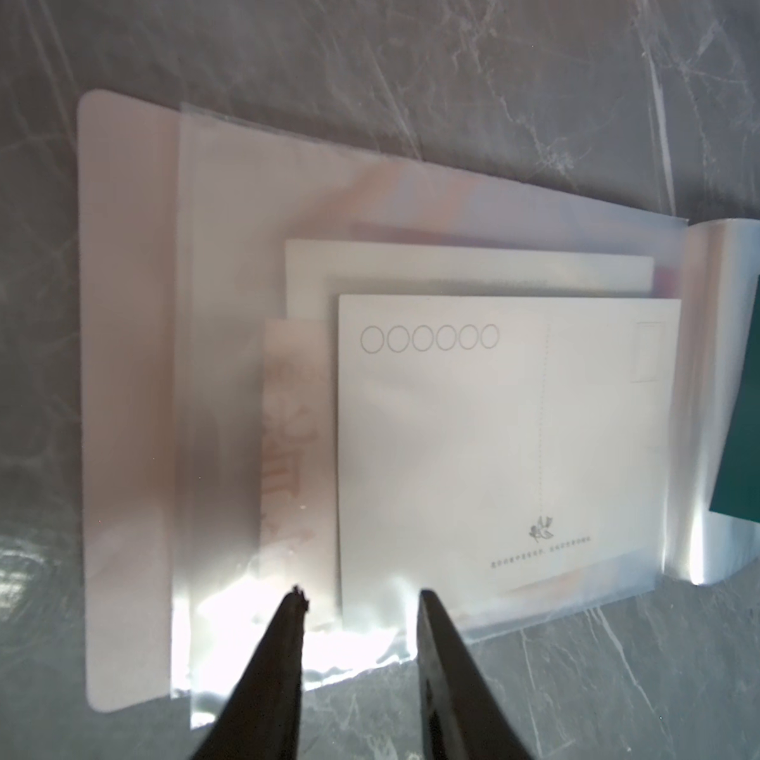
- Do we move right or left to line up with the pale card located at (465, 270)?
- right
- whats the distance gripper tips -> the pink-printed card located at (294, 447)
- 4.4 cm
- how far forward must the claw go to be level with the pale card located at (465, 270)
- 7.1 cm
- Which way must you shift to be aligned with the white card located at (498, 447): left or right?
- right
- Vertical offset of the pale card located at (465, 270) w.r.t. gripper axis, end-effector frame.
- up by 5.5 cm
